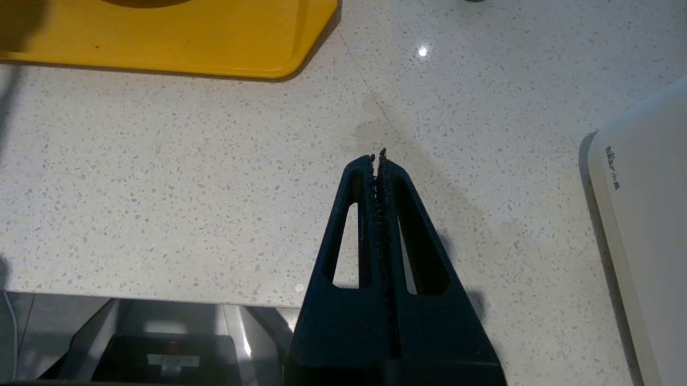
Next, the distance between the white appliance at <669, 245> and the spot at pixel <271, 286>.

0.27 metres

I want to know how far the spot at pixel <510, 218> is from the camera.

0.34 metres

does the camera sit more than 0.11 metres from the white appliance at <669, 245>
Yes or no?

yes

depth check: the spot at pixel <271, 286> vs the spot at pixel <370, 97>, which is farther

the spot at pixel <370, 97>

